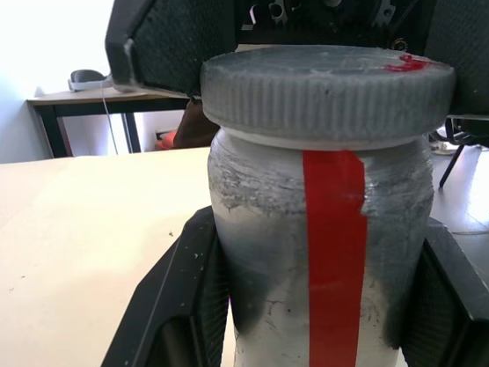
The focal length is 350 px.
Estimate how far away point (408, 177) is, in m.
0.06
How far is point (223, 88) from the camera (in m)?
0.06
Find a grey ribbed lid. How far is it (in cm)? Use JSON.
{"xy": [329, 94], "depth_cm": 5.2}
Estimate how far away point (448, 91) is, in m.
0.06
